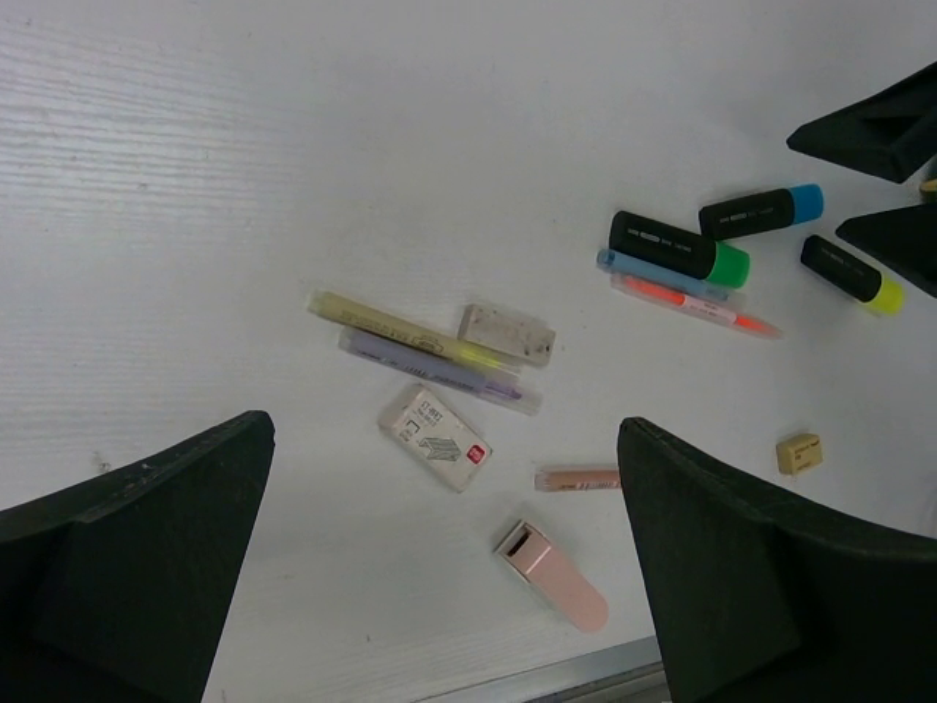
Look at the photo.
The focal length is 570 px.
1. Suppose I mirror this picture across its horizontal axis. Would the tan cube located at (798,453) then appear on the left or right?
right
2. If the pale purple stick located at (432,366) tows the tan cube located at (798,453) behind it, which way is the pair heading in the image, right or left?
left
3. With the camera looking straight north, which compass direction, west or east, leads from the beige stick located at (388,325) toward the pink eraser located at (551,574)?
east
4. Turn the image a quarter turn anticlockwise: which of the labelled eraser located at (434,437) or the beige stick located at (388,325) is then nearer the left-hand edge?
the beige stick
